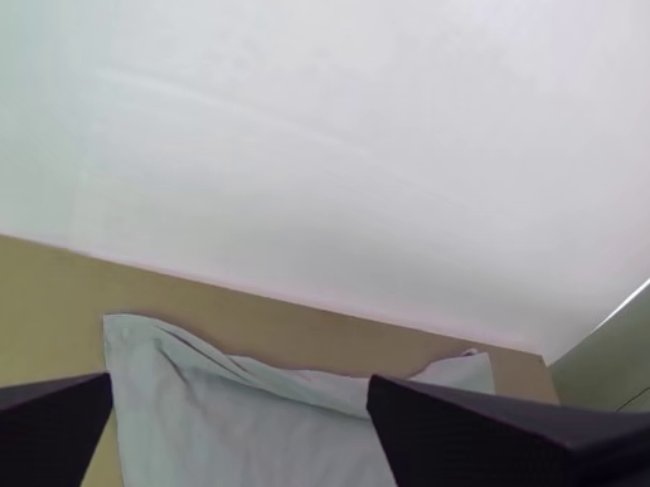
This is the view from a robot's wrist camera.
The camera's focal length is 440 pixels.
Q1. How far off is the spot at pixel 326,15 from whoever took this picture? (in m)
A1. Depth: 0.372 metres.

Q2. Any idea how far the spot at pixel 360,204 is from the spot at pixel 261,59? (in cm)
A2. About 22.8 centimetres apart.

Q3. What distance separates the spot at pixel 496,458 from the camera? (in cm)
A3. I'd say 6.0 centimetres.

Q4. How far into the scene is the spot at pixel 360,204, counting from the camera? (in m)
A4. About 0.549 metres.

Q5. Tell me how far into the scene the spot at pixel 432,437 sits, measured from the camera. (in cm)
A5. It's roughly 7.8 centimetres from the lens.

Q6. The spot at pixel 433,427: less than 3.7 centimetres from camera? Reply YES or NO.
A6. NO

